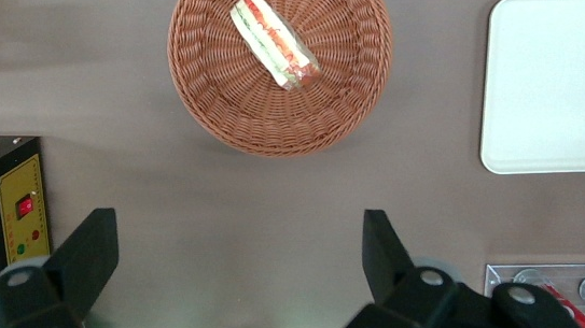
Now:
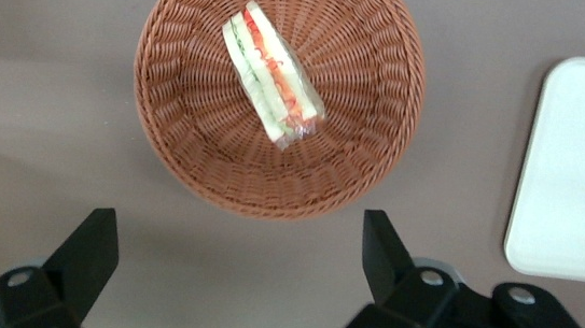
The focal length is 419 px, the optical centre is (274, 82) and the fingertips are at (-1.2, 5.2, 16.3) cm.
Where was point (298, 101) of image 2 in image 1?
[295, 55]
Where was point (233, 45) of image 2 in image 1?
[240, 24]
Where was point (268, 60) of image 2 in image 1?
[269, 30]
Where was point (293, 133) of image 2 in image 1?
[295, 78]
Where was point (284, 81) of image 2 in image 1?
[283, 42]
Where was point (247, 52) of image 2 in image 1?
[252, 26]
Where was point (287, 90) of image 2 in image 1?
[285, 48]
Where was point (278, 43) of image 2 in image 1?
[274, 16]
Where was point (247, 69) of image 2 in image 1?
[253, 39]
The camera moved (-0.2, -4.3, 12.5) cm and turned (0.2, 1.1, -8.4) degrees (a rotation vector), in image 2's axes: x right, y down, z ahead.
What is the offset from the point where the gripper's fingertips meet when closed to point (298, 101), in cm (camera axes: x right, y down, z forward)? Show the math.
Match in image 1: (295, 55)
Lens distortion: small
Without the rotation = (295, 55) rotated by (-0.2, -1.1, 8.4) degrees = (291, 59)
Shift in y = 59 − 101 = -42 px
Pixels from centre = 59 − 82 = -23 px
Depth = (focal length × move down − pixels from centre × move ahead) ÷ shift = (419 × (-4.3) − (-23) × 12.5) ÷ (-42) = (-1801.7 − (-287.5)) ÷ (-42) = -1514.2 ÷ (-42) = 36.1 cm
Right of the camera = (x − centre x) × depth ÷ focal length = (298 − 274) × 36.1 ÷ 419 = 2.1 cm
Down from the camera = (y − centre y) × depth ÷ focal length = (101 − 82) × 36.1 ÷ 419 = 1.6 cm
From the fingertips = (right, down, depth) − fingertips = (2.1, 1.6, 36.1) − (-1.2, 5.2, 16.3) = (3.3, -3.6, 19.8) cm
Between the fingers? no
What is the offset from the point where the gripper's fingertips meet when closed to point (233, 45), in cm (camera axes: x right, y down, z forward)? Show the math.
Match in image 1: (240, 24)
Lens distortion: small
Without the rotation = (240, 24) rotated by (-0.2, -1.1, 8.4) degrees = (241, 20)
Shift in y = 20 − 45 = -25 px
Pixels from centre = 20 − 82 = -62 px
Depth = (focal length × move down − pixels from centre × move ahead) ÷ shift = (419 × (-4.3) − (-62) × 12.5) ÷ (-25) = (-1801.7 − (-775)) ÷ (-25) = -1026.7 ÷ (-25) = 41.1 cm
Right of the camera = (x − centre x) × depth ÷ focal length = (233 − 274) × 41.1 ÷ 419 = -4.0 cm
Down from the camera = (y − centre y) × depth ÷ focal length = (45 − 82) × 41.1 ÷ 419 = -3.6 cm
From the fingertips = (right, down, depth) − fingertips = (-4.0, -3.6, 41.1) − (-1.2, 5.2, 16.3) = (-2.8, -8.8, 24.8) cm
Between the fingers? no
